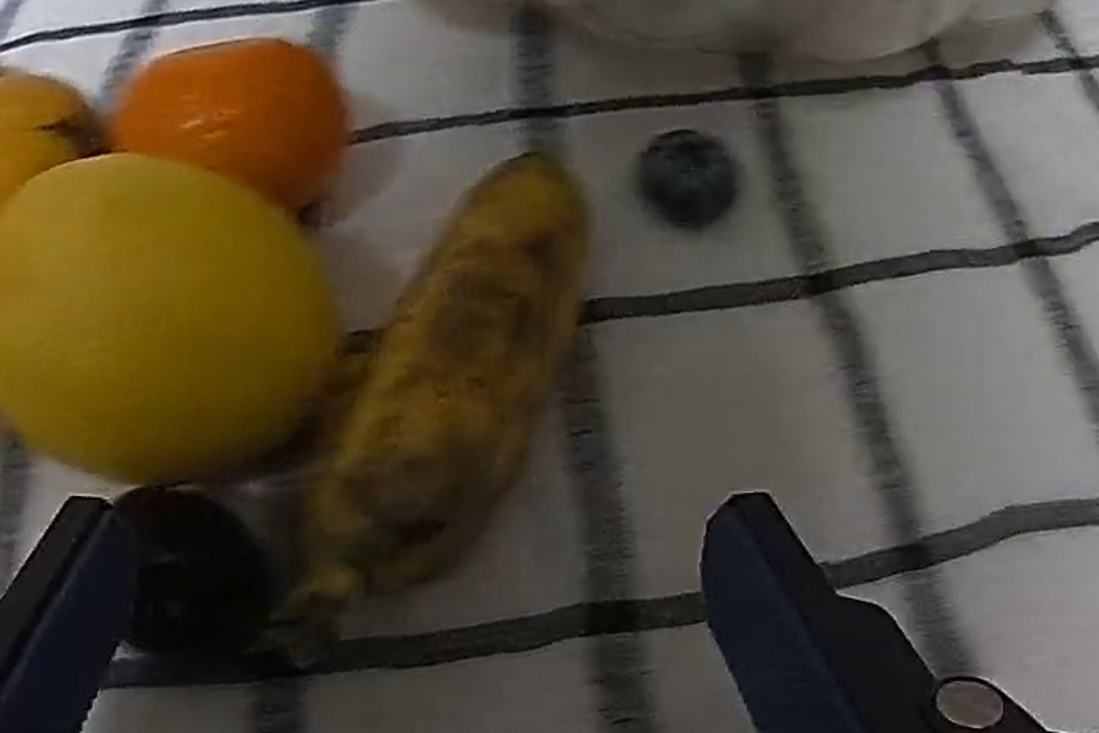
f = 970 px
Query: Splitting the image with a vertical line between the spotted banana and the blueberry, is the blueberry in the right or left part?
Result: Right.
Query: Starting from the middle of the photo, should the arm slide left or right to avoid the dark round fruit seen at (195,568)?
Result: Right.
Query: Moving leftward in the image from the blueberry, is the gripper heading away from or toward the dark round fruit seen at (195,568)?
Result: Toward.
